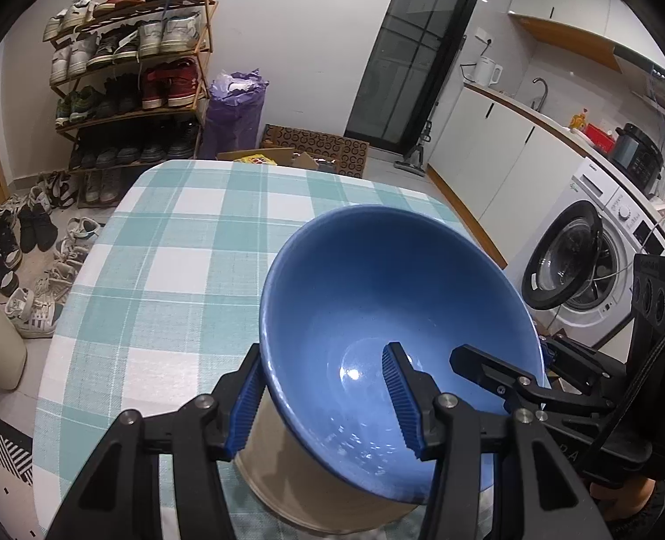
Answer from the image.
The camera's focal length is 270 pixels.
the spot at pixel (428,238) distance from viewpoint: 181 mm
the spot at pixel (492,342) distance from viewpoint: 162 mm
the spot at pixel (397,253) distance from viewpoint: 185 mm
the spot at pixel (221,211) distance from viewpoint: 382 mm
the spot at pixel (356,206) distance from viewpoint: 160 mm
